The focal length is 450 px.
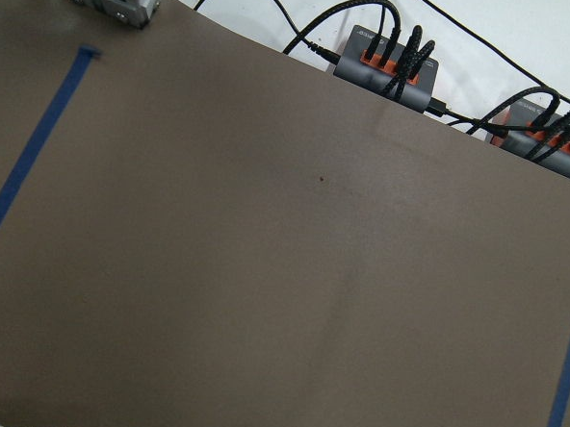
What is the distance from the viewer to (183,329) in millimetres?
287

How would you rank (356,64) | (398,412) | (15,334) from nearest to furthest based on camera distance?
(15,334) < (398,412) < (356,64)

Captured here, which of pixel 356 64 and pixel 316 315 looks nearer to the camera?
pixel 316 315

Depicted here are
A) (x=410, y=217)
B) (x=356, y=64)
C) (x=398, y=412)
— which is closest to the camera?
(x=398, y=412)

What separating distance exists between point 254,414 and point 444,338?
0.139 m

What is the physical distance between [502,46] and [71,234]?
45.9 cm

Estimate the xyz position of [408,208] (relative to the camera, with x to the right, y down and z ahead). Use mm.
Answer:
(89, -4, 322)

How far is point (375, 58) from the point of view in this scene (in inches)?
16.47

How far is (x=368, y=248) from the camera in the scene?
31.3 centimetres

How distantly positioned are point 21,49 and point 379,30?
0.285 m

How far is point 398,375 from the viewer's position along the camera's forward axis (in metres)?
0.299

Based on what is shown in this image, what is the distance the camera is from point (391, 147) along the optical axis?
0.329 m

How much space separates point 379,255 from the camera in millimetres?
313

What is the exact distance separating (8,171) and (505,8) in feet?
1.658

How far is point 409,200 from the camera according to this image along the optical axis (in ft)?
1.060

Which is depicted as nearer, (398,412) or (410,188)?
(398,412)

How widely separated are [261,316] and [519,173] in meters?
0.222

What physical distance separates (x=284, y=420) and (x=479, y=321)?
0.498ft

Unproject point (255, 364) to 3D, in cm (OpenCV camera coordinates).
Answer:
(-1.9, 9.9, 28.9)

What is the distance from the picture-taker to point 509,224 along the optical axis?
0.330 metres

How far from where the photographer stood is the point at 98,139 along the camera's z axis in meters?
0.301

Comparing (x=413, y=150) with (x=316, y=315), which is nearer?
(x=316, y=315)

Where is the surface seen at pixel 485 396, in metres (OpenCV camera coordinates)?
(0.137, 0.126, 0.304)
